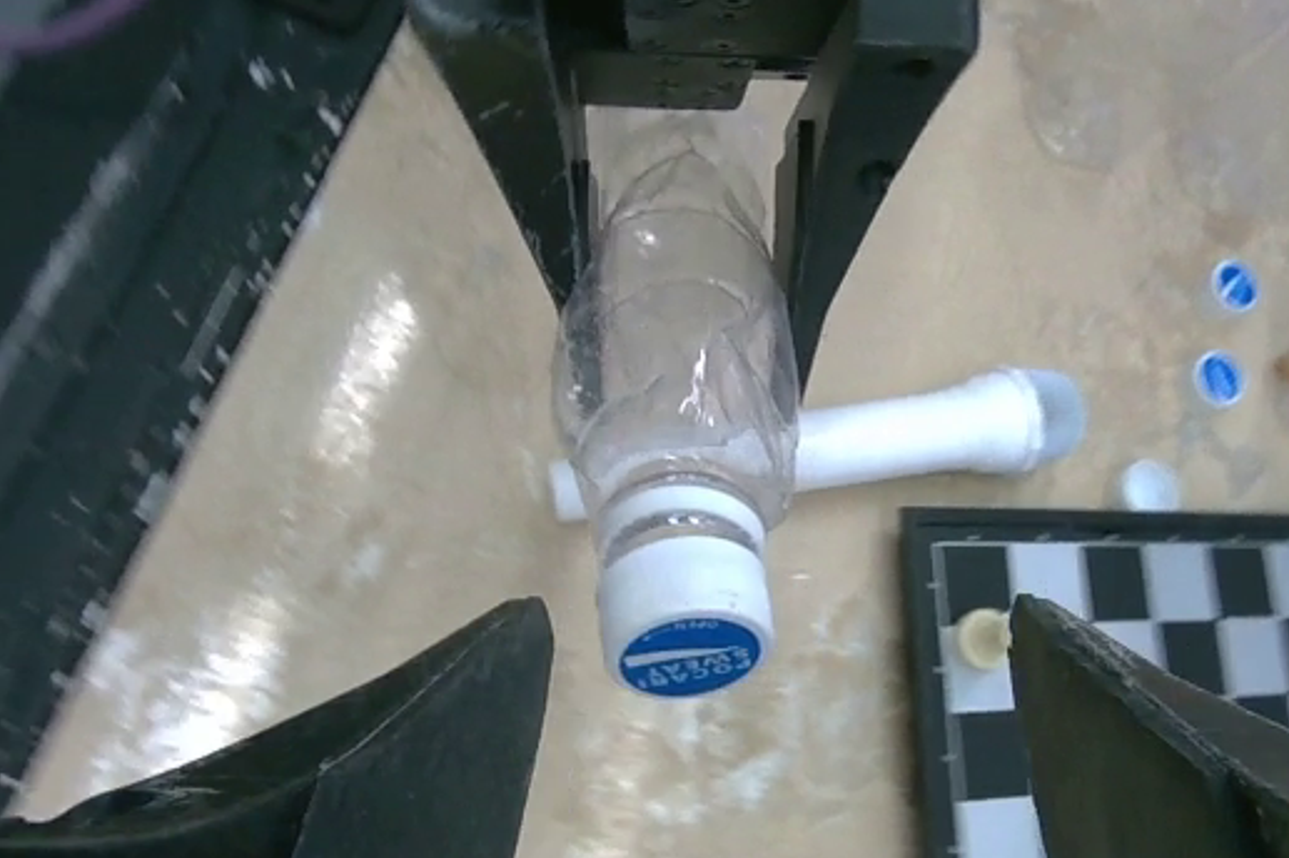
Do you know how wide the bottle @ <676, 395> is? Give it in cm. 5.0 centimeters.
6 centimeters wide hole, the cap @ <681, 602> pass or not Yes.
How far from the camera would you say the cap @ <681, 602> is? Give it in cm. 15.5 centimeters.
